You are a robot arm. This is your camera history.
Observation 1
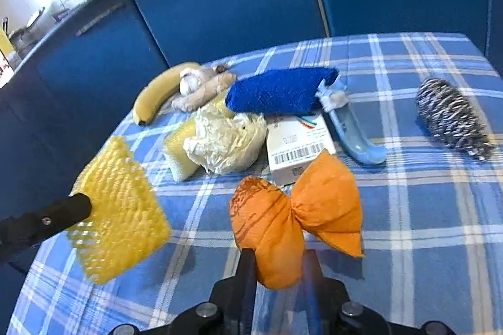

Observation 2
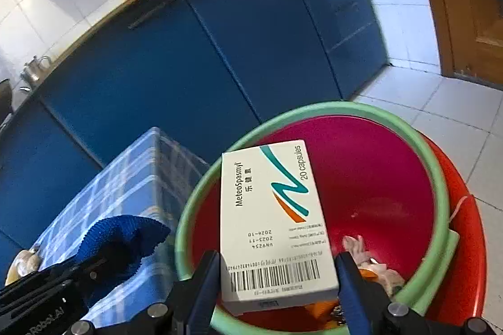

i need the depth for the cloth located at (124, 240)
16.3 centimetres.

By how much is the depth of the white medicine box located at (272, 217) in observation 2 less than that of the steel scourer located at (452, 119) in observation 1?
3.7 centimetres.

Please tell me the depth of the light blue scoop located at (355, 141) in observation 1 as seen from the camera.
19.8 centimetres.

